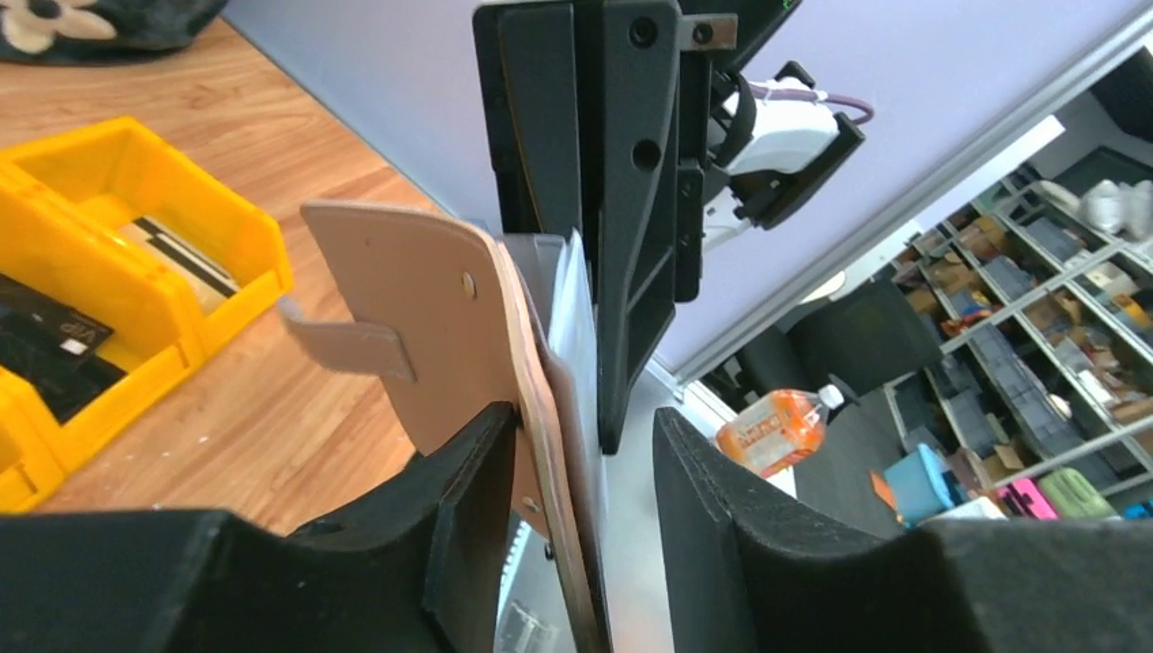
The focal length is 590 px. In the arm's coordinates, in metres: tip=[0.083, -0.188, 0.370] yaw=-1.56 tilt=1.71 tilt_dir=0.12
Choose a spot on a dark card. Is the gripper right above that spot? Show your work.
Dark card: pixel (48, 333)
Where the gripper would land: (584, 405)
Error right in the picture ≈ -0.199 m
Error up in the picture ≈ 0.196 m
Picture right, in the arm's axes = (cos(yaw), sin(yaw)) = (cos(-1.56), sin(-1.56)) = (0.011, -1.000)
Picture up, in the arm's axes = (-sin(yaw), cos(yaw)) = (1.000, 0.011)
Move = error right × picture right + error up × picture up = -0.199 × (0.011, -1.000) + 0.196 × (1.000, 0.011) = (0.194, 0.201) m
Goal = tip + move = (0.083, -0.188) + (0.194, 0.201) = (0.277, 0.013) m
Length of the move = √(0.194² + 0.201²) = 0.279 m
Lined up (within 0.02 m)? 0.279 ≥ 0.02, so no
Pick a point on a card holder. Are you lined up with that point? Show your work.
Card holder: pixel (408, 306)
Where the gripper would land: (584, 405)
Error right in the picture ≈ -0.047 m
Error up in the picture ≈ 0.021 m
Picture right, in the arm's axes = (cos(yaw), sin(yaw)) = (cos(-1.56), sin(-1.56)) = (0.011, -1.000)
Picture up, in the arm's axes = (-sin(yaw), cos(yaw)) = (1.000, 0.011)
Move = error right × picture right + error up × picture up = -0.047 × (0.011, -1.000) + 0.021 × (1.000, 0.011) = (0.020, 0.047) m
Goal = tip + move = (0.083, -0.188) + (0.020, 0.047) = (0.103, -0.141) m
Length of the move = √(0.020² + 0.047²) = 0.051 m
Lined up (within 0.02 m)? 0.051 ≥ 0.02, so no
